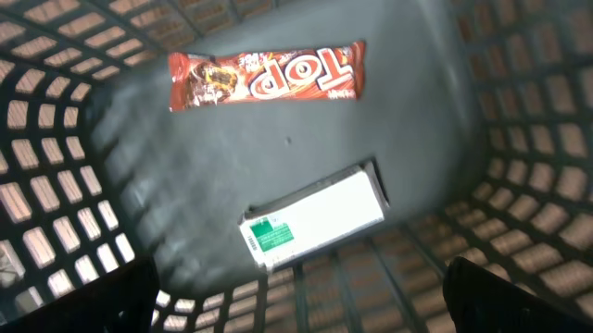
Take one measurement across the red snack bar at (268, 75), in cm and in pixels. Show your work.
True span ≈ 17.3 cm
Edge pixels: (173, 82), (362, 70)
Apparent span = √((362 − 173)² + (82 − 70)²) = 189 px
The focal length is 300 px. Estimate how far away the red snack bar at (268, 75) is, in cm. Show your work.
Distance from the camera = focal length × true span ÷ apparent span = 300 × 17.3 ÷ 189 = 27.5 cm
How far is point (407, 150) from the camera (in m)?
0.28
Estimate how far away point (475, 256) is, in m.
0.21
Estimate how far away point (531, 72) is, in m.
0.21
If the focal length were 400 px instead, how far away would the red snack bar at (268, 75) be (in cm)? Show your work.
Distance from the camera = focal length × true span ÷ apparent span = 400 × 17.3 ÷ 189 = 36.6 cm
